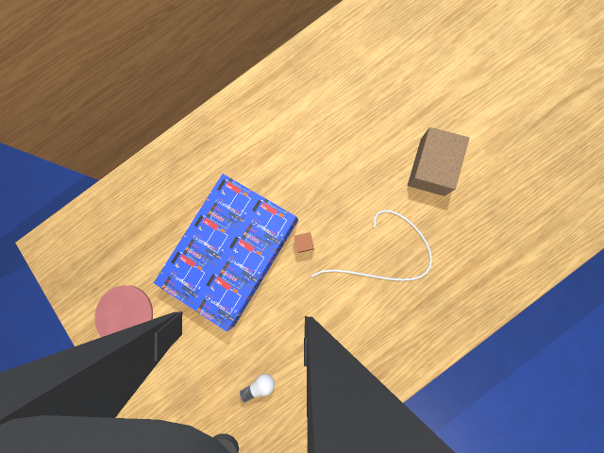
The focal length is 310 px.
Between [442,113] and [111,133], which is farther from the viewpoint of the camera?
[111,133]

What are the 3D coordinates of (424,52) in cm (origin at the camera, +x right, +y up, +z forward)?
(19.3, 27.4, 48.2)

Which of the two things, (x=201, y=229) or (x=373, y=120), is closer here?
(x=201, y=229)

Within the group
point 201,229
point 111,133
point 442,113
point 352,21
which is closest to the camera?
point 201,229

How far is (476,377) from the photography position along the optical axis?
114.5cm

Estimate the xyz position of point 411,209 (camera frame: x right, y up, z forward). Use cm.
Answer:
(16.1, 2.4, 45.1)

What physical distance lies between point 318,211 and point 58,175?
4.857 ft

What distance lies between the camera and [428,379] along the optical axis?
41.9cm

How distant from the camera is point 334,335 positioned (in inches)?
17.19

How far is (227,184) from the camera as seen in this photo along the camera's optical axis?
0.441 m

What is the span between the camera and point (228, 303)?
419mm

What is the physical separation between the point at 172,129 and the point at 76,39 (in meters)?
0.294

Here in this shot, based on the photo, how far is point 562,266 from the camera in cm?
42.5

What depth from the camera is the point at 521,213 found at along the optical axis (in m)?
0.439

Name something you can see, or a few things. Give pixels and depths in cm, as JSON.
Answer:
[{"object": "cube", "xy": [304, 243], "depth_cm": 43.3}, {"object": "box", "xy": [438, 161], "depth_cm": 41.6}, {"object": "bulb", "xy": [258, 388], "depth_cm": 41.1}, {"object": "book", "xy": [226, 252], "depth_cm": 42.8}, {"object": "coaster", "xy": [122, 310], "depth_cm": 46.1}]

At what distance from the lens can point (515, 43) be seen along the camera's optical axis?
47.2 centimetres

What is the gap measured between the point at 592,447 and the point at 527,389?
0.277 m

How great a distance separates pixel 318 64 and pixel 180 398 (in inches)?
21.68
